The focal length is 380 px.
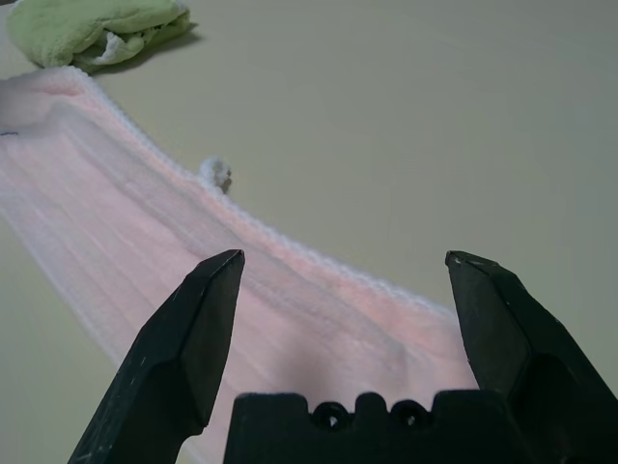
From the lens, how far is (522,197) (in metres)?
0.246

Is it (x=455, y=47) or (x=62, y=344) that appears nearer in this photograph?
(x=62, y=344)

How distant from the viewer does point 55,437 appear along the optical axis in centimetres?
15.8

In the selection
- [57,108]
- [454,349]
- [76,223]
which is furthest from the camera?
[57,108]

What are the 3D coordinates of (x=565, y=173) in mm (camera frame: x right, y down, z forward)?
(176, -39, 260)

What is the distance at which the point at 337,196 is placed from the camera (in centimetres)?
25.2

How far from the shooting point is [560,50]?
38.7 centimetres

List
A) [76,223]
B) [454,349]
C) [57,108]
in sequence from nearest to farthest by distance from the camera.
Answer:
[454,349], [76,223], [57,108]

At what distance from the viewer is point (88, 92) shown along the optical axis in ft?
1.096

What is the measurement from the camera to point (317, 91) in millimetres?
348

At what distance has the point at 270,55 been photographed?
40.4 cm

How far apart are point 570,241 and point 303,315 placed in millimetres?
161

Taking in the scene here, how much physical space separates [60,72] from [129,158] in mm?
166

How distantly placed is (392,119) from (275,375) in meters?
0.226

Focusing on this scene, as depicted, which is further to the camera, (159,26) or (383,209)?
(159,26)

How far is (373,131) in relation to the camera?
0.301m

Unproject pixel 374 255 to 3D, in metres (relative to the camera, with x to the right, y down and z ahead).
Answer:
(0.038, 0.014, 0.218)

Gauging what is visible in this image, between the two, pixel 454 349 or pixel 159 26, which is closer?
pixel 454 349

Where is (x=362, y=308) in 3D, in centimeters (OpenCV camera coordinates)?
(2.8, 4.0, 19.5)

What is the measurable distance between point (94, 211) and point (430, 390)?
21.7 centimetres

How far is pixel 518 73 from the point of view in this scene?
14.09 inches

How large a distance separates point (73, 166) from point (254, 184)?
131mm

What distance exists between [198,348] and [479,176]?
0.766 ft
